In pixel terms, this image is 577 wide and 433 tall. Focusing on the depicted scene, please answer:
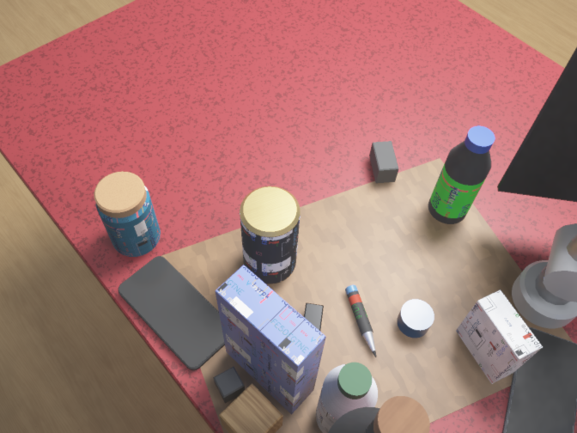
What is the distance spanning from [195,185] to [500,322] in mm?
423

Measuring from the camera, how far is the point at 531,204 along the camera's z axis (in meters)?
0.791

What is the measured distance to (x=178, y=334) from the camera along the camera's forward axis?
666mm

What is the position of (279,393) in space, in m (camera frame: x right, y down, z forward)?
(-0.010, 0.186, 0.607)

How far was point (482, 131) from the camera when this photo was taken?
0.662 m

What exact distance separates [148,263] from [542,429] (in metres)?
0.484

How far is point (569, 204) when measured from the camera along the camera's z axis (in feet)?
2.600

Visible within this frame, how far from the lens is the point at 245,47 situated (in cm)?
94.2

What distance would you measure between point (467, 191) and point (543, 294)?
14.6 centimetres

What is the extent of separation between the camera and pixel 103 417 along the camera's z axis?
52.44 inches

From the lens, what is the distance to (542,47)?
2053 millimetres

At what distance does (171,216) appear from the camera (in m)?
0.764

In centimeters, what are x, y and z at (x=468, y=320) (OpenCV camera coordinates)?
(20.0, 11.5, 65.0)

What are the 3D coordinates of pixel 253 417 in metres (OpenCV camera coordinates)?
(-0.035, 0.203, 0.582)

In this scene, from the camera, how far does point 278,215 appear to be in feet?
2.044

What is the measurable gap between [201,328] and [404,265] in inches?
10.42

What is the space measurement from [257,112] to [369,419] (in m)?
0.557
